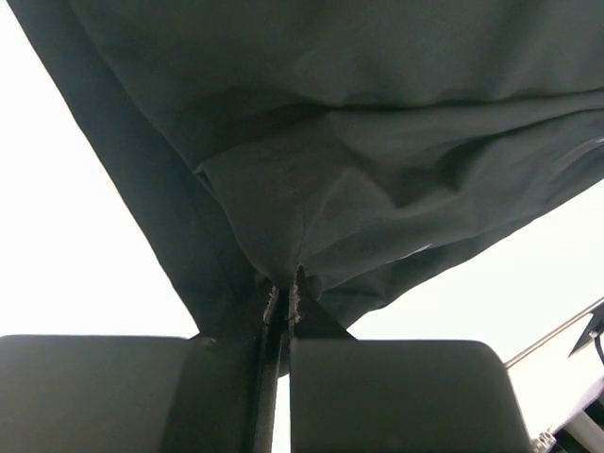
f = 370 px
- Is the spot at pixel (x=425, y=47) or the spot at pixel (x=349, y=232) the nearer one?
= spot at pixel (x=425, y=47)
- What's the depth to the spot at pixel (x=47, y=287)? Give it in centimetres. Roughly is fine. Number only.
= 14
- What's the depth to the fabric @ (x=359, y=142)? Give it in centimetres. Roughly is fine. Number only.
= 16
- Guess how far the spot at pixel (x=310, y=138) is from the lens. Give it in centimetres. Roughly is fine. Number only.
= 15
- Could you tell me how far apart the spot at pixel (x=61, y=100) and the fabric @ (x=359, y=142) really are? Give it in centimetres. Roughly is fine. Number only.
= 11
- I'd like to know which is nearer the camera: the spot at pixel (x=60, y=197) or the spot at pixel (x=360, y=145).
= spot at pixel (x=60, y=197)
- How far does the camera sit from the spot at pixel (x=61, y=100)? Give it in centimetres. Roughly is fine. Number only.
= 11
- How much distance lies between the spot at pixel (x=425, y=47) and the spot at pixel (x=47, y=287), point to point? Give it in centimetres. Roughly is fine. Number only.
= 18
